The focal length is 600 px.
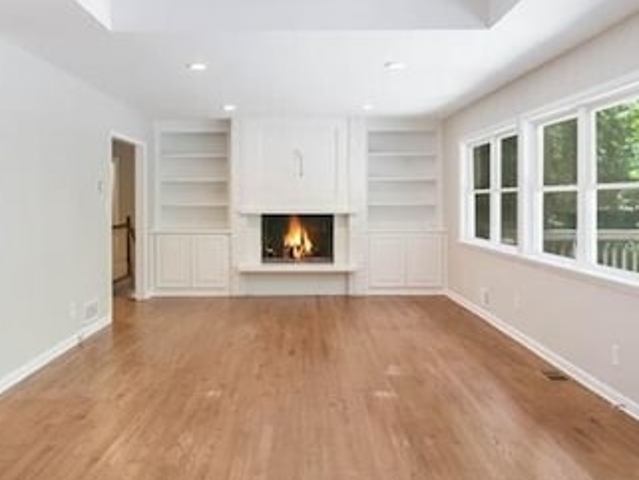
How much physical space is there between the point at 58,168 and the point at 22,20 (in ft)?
5.12

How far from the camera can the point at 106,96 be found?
6.11m

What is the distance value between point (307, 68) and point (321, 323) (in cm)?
272

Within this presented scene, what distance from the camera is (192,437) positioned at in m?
3.33

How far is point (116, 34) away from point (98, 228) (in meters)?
2.53

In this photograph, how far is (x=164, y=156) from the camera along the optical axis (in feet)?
27.3

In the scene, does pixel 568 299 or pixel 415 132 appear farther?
pixel 415 132

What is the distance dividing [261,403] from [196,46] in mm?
2512

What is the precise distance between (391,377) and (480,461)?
4.81 feet

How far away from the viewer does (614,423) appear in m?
3.53

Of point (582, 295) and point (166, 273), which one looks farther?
point (166, 273)

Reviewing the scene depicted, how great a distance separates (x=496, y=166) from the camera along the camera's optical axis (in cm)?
642

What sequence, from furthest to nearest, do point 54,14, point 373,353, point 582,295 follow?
point 373,353 > point 582,295 > point 54,14

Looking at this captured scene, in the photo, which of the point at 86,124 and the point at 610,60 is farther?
the point at 86,124

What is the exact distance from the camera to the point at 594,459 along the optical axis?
9.98ft

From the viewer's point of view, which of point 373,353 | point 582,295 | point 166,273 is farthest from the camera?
point 166,273

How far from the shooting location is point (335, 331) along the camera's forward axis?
6038 mm

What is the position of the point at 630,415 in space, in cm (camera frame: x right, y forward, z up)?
(182, 364, -102)

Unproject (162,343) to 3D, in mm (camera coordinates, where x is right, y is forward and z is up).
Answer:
(-1445, 5525, -939)

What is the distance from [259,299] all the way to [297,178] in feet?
5.49

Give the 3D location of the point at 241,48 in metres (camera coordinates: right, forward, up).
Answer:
(-0.57, 4.35, 1.40)

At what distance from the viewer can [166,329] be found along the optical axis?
6127mm

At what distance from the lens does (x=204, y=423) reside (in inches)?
139
